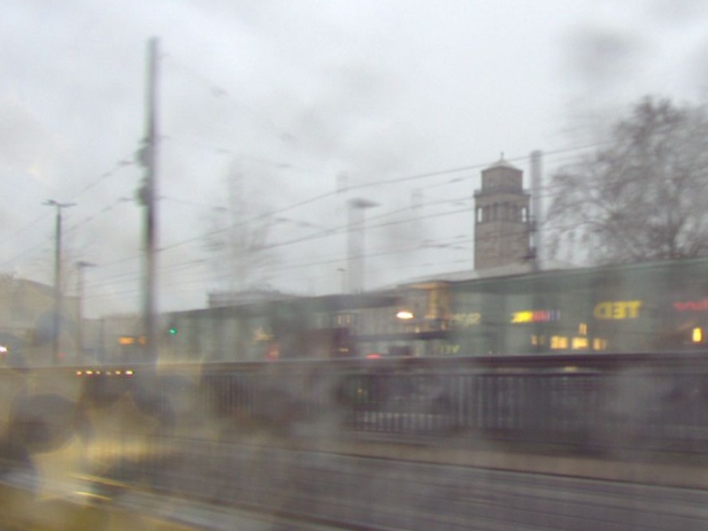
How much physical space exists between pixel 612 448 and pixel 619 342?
6.61 feet

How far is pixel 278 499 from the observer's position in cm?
1520

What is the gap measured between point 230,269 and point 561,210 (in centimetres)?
4606

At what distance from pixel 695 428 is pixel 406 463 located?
4162mm

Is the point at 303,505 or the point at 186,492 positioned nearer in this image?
the point at 303,505

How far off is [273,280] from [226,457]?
462cm

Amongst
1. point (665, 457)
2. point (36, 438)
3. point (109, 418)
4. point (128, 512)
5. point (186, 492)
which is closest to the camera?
point (109, 418)

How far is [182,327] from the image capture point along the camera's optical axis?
24.3 m

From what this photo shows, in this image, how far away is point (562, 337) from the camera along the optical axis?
13929mm

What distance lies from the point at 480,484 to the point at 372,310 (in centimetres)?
948

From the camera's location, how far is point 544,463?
1071 cm

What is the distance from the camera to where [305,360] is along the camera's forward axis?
65.1ft

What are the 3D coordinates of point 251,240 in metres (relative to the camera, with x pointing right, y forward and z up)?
(-2.19, 20.53, 0.51)

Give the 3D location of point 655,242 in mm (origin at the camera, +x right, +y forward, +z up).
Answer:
(15460, 43876, 1280)

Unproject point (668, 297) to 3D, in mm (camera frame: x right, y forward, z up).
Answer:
(4579, 12358, -427)

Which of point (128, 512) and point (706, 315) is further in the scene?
point (128, 512)

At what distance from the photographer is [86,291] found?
90.3 ft

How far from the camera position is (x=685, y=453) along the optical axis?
11.0 meters

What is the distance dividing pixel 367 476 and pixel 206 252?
26.5 feet

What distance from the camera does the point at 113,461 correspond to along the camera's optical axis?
7210 mm

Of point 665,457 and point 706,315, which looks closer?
point 665,457

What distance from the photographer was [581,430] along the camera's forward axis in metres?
11.7

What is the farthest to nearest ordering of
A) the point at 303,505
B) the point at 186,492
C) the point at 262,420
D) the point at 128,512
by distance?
the point at 128,512 → the point at 186,492 → the point at 262,420 → the point at 303,505
